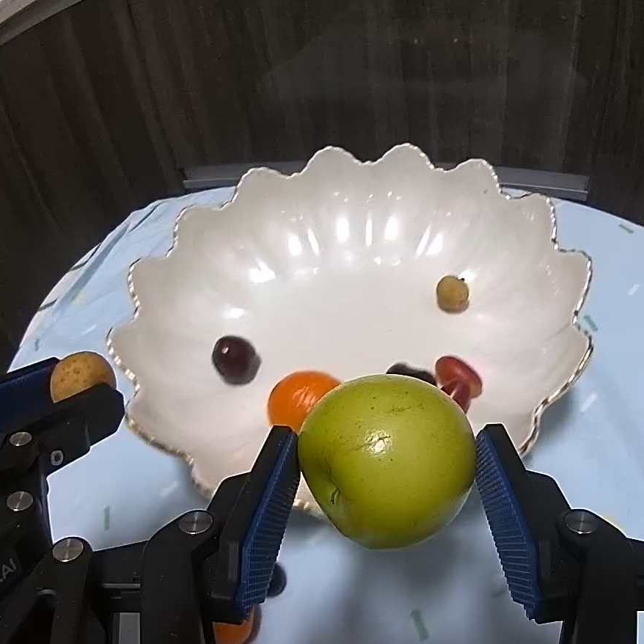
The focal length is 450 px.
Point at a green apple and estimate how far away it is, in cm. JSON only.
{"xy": [386, 446], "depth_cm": 10.2}
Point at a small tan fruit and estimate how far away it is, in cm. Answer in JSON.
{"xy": [84, 370], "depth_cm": 13.1}
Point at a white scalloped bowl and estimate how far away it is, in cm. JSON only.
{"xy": [325, 264], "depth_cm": 35.0}
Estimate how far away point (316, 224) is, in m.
0.351
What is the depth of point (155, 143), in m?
0.587
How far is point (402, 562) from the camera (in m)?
0.202
